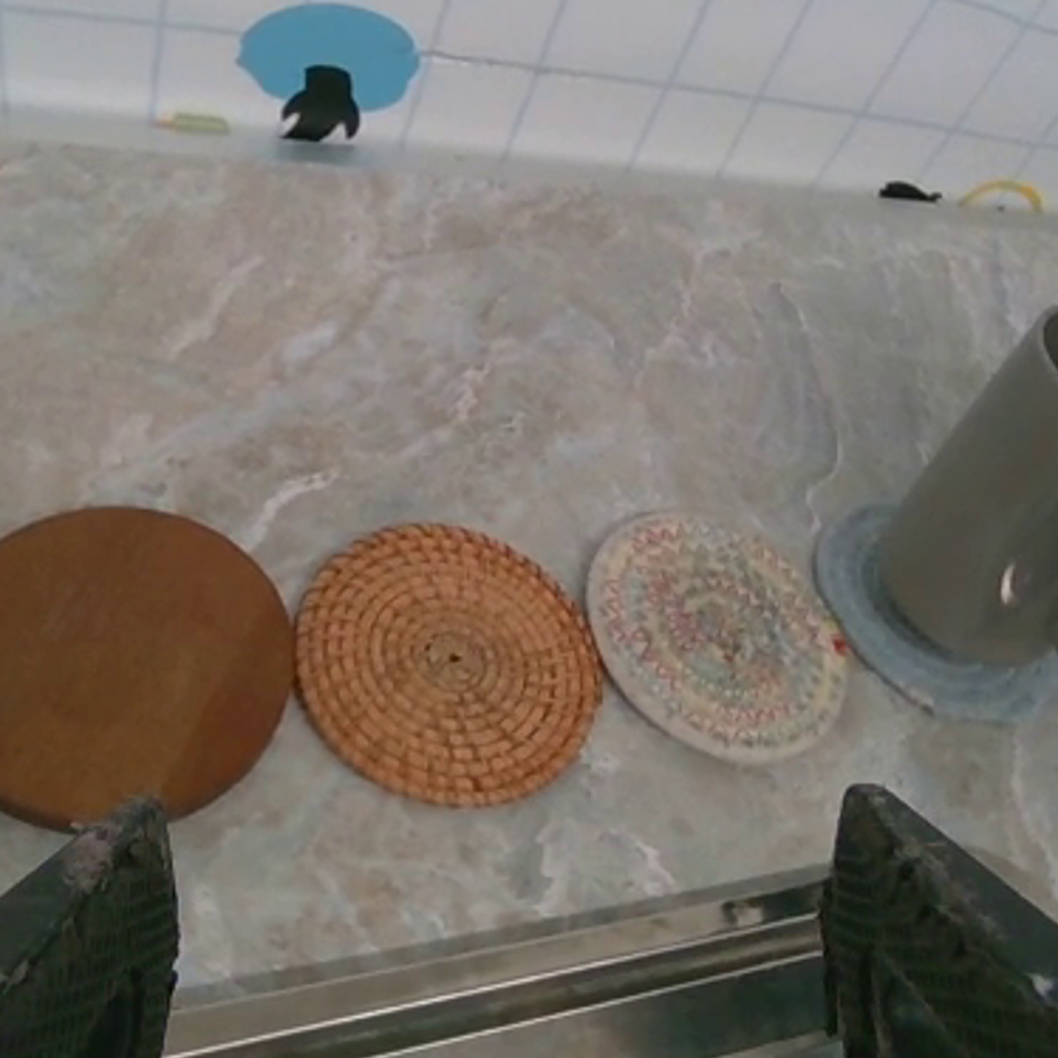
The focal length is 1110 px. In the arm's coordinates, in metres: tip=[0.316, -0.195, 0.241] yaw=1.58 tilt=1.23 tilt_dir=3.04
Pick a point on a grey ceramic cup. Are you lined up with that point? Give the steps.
Grey ceramic cup: pixel (1056, 493)
Going straight down, the gripper lands: below the picture
Error right in the picture: about 0.229 m
Error up in the picture: about 0.196 m
Picture right, in the arm's axes = (cos(yaw), sin(yaw)) = (cos(1.58), sin(1.58)) = (-0.009, 1.000)
Picture up, in the arm's axes = (-sin(yaw), cos(yaw)) = (-1.000, -0.009)
Move = error right * picture right + error up * picture up = 0.229 * (-0.009, 1.000) + 0.196 * (-1.000, -0.009) = (-0.198, 0.227) m
New position = tip + move = (0.316, -0.195) + (-0.198, 0.227) = (0.118, 0.032) m
Distance to move = sqrt((-0.198)^2 + 0.227^2) = 0.301 m
Lined up (within 0.02 m)? 0.301 >= 0.02, so no
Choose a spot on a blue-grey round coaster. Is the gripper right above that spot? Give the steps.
Blue-grey round coaster: pixel (892, 643)
Going straight down, the gripper lands: below the picture
Error right in the picture: about 0.231 m
Error up in the picture: about 0.202 m
Picture right, in the arm's axes = (cos(yaw), sin(yaw)) = (cos(1.58), sin(1.58)) = (-0.009, 1.000)
Picture up, in the arm's axes = (-sin(yaw), cos(yaw)) = (-1.000, -0.009)
Move = error right * picture right + error up * picture up = 0.231 * (-0.009, 1.000) + 0.202 * (-1.000, -0.009) = (-0.204, 0.229) m
New position = tip + move = (0.316, -0.195) + (-0.204, 0.229) = (0.112, 0.034) m
Distance to move = sqrt((-0.204)^2 + 0.229^2) = 0.307 m
Lined up (within 0.02 m)? 0.307 >= 0.02, so no
